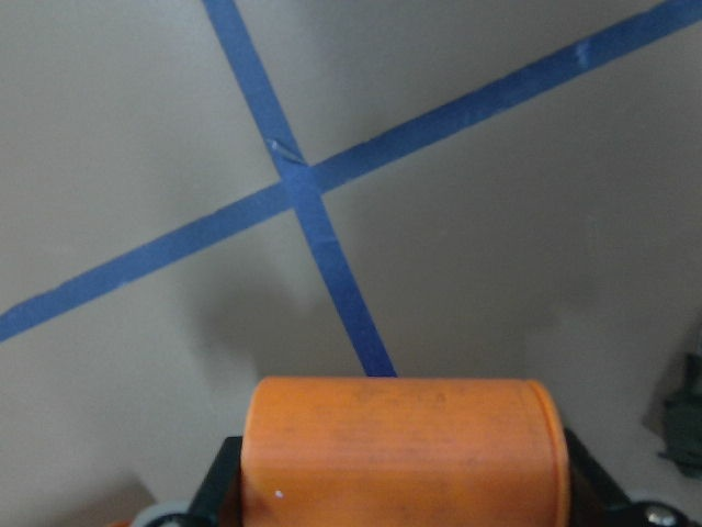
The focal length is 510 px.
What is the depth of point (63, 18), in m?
0.183
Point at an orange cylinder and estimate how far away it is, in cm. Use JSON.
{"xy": [342, 452], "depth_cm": 12.9}
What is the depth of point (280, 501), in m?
0.125
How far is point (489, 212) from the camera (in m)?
0.179
